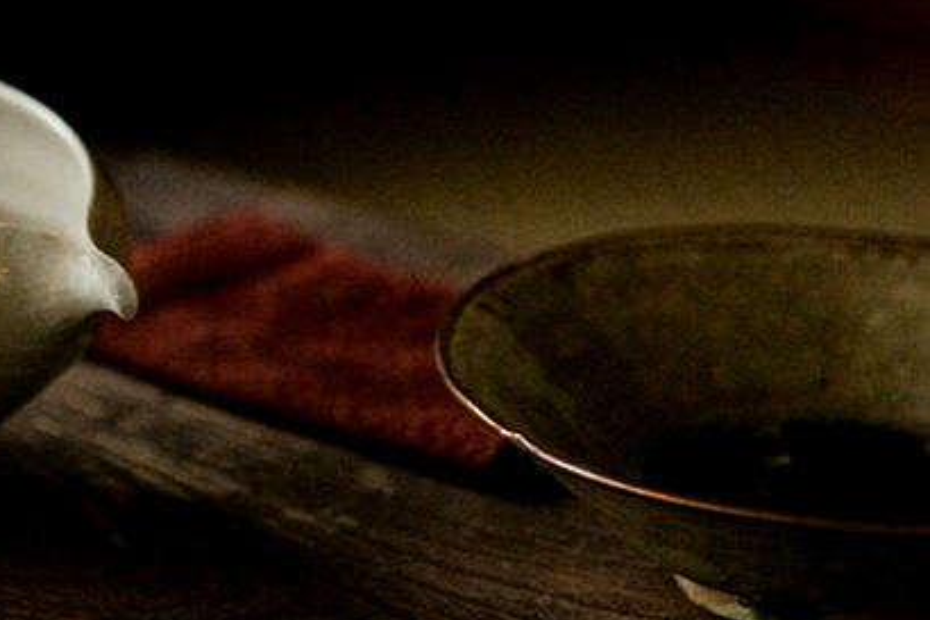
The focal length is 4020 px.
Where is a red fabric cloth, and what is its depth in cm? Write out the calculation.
Position in the image: (296, 332)
Edge pixels: (132, 271), (500, 441)
Apparent size = sqrt((500 - 132)^2 + (441 - 271)^2) = 405 px
Actual size: about 9.7 cm
Depth = focal length * actual size / apparent size = 4020 * 9.7 / 405 = 96.3 cm
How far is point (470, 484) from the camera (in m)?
0.90
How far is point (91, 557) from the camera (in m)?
0.85
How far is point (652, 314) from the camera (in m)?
0.89
